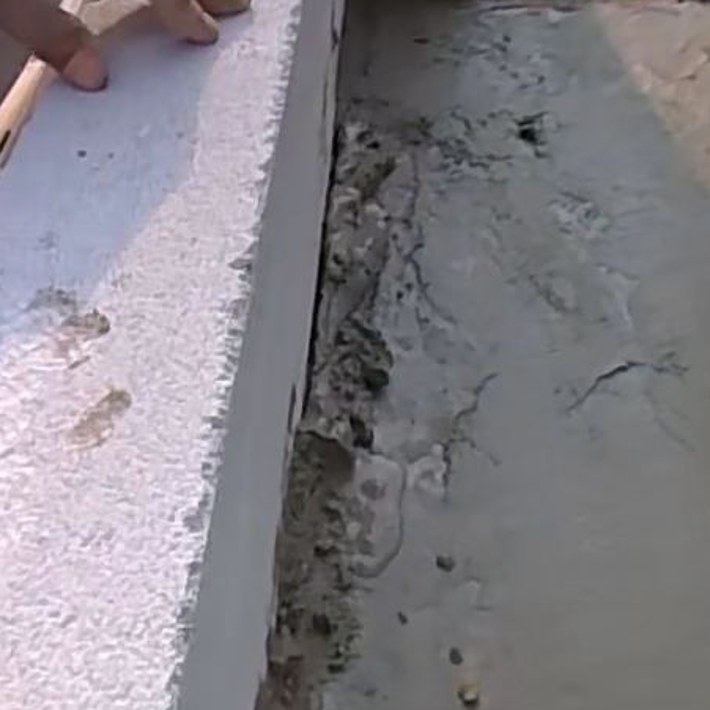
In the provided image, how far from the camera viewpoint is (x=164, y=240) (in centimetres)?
31.3

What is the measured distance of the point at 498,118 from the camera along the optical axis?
0.780m

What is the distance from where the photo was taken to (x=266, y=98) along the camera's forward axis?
1.225ft

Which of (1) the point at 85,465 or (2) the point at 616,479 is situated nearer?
(1) the point at 85,465

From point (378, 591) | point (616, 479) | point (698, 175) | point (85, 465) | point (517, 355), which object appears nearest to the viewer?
point (85, 465)

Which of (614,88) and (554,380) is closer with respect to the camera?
(554,380)

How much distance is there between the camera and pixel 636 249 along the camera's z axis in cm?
66.8

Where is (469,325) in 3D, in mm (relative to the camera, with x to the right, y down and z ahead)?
(69, -19, 620)

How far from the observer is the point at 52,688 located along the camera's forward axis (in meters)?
0.211

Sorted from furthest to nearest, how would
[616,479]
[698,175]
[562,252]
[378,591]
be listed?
1. [698,175]
2. [562,252]
3. [616,479]
4. [378,591]

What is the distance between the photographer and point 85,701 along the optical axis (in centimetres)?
21.0

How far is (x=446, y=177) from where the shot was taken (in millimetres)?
720

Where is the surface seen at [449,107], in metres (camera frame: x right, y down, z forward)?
(0.074, -0.198, 0.787)

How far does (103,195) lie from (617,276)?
40.6 centimetres

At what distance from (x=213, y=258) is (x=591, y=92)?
589 millimetres

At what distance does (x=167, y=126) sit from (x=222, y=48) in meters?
0.060

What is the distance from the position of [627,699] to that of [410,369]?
212mm

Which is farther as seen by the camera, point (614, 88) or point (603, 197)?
point (614, 88)

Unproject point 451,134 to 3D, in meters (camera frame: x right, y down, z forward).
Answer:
(0.072, -0.170, 0.759)

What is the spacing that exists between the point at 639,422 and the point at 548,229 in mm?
168

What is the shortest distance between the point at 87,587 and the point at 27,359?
0.080 metres

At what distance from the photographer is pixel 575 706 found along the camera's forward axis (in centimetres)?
45.6

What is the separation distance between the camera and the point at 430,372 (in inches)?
23.25
